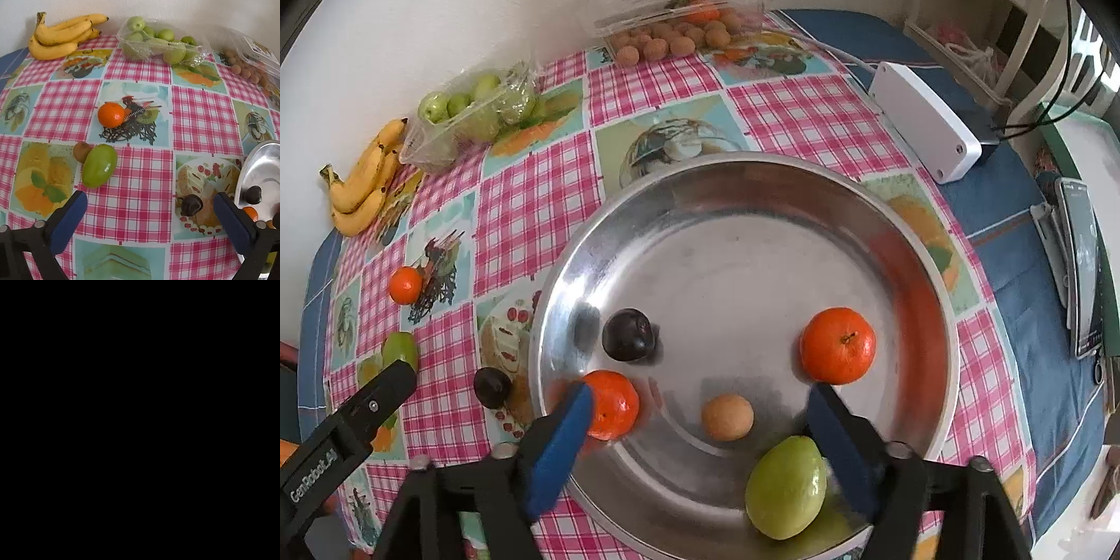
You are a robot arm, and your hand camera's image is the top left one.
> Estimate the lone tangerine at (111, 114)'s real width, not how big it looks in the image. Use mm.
36 mm
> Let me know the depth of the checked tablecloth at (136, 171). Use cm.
19.3 cm
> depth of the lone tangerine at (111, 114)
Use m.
0.189 m
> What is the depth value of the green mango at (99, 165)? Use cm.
15.9 cm
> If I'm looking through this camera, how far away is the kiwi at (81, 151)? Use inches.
6.8 in
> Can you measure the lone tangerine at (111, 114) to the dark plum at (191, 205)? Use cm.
15.0 cm
